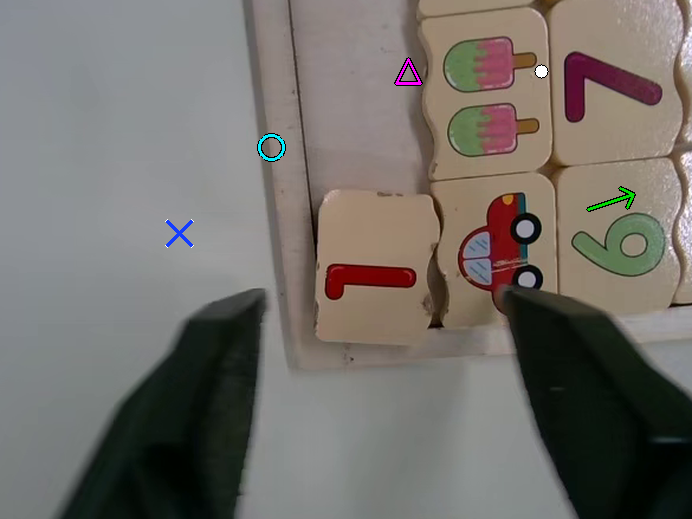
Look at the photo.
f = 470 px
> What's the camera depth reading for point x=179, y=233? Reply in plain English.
Depth: 0.112m.
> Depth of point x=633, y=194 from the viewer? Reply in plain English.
Looks like 0.107m.
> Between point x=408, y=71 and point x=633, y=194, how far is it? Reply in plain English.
That's roughly 0.059m.
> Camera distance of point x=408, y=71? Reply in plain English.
0.104m from the camera.
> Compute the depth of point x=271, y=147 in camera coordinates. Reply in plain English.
0.108m from the camera.
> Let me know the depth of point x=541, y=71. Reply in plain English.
I'd estimate 0.102m.
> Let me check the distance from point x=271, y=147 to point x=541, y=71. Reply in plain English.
About 0.063m apart.
